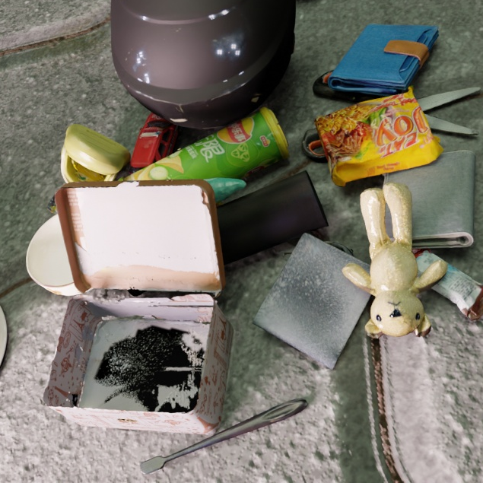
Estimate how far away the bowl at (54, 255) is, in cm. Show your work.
Endpoints: (49, 218), (72, 296)
Real size ≈ 10.0 cm
Apparent size = √((72 - 49)² + (296 - 218)²) = 81 px
Focal length ≈ 700 px
Depth = focal length · real size / apparent size = 700 · 10.0 / 81 = 86.4 cm
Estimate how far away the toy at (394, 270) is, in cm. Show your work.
Endpoints: (367, 189), (424, 336)
Real size ≈ 15.9 cm
Apparent size = √((424 - 367)² + (336 - 189)²) = 158 px
Depth = focal length · real size / apparent size = 700 · 15.9 / 158 = 70.4 cm
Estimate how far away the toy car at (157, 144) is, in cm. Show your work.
Endpoints: (155, 114), (135, 169)
Real size ≈ 8.0 cm
Apparent size = √((155 - 135)² + (169 - 114)²) = 59 px
Depth = focal length · real size / apparent size = 700 · 8.0 / 59 = 94.9 cm
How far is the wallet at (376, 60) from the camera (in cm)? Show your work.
Endpoints: (329, 86), (437, 27)
Real size ≈ 15.9 cm
Apparent size = √((437 - 329)² + (86 - 27)²) = 123 px
Depth = focal length · real size / apparent size = 700 · 15.9 / 123 = 90.5 cm
